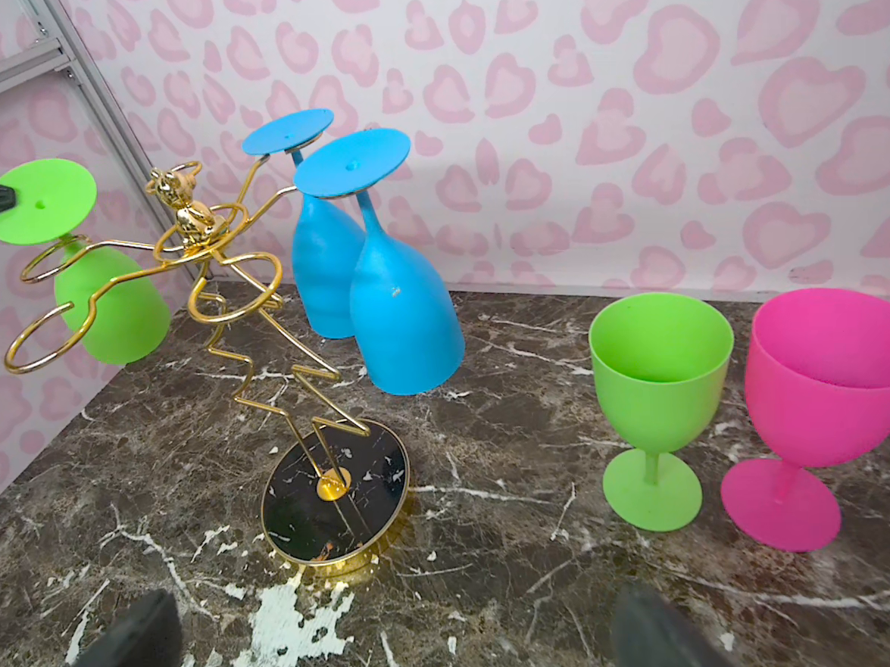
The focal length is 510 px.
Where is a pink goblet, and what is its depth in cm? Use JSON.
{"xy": [844, 354], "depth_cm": 33.2}
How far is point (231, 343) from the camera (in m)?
0.78
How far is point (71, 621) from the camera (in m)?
0.50
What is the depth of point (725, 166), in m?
0.52
